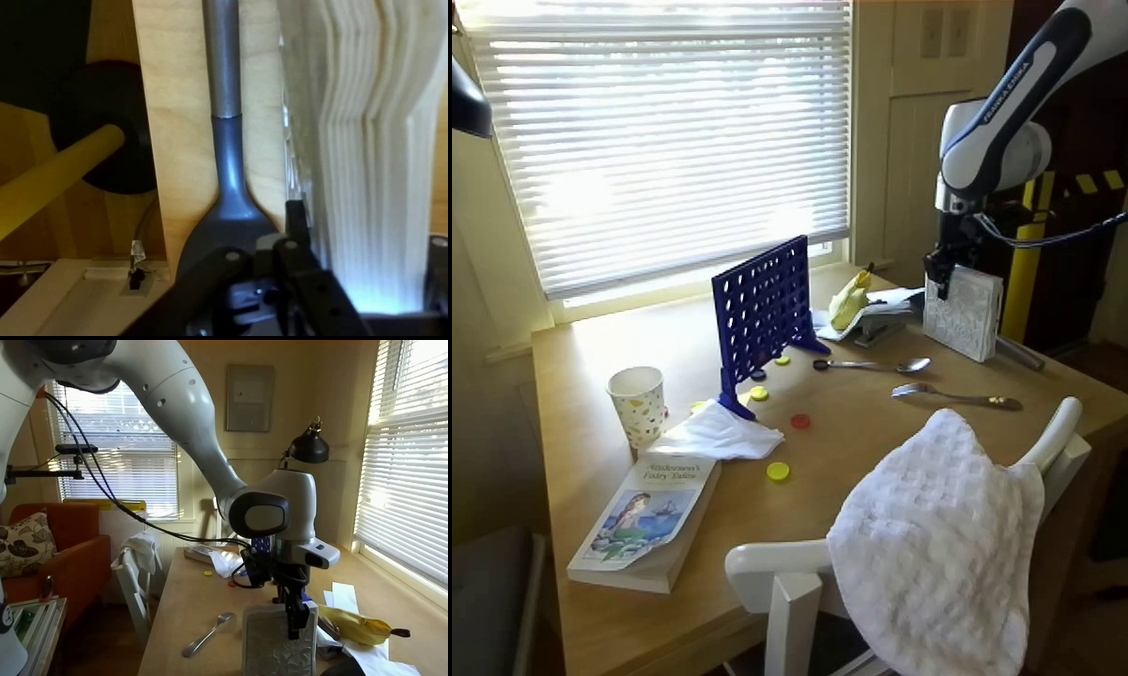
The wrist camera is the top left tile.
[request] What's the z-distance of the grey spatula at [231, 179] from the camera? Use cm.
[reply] 25.3 cm.
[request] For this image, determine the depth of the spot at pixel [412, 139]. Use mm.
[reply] 106 mm.
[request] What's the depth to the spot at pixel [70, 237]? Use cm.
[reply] 122.3 cm.
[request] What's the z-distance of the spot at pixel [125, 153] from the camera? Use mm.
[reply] 1035 mm.
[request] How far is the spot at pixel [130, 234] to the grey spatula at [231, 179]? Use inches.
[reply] 38.9 in.
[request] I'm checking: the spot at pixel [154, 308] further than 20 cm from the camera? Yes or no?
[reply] No.
